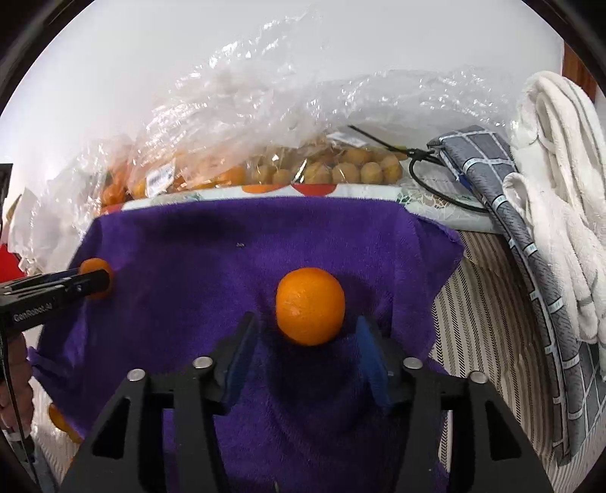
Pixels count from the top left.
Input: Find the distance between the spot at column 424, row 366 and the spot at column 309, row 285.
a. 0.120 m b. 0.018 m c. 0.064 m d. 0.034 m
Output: c
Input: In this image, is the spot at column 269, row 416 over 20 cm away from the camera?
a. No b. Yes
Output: a
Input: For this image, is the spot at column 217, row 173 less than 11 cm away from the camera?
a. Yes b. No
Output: b
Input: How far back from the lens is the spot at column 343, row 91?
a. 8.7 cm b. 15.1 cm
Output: b
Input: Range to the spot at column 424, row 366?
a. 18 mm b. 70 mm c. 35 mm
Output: b
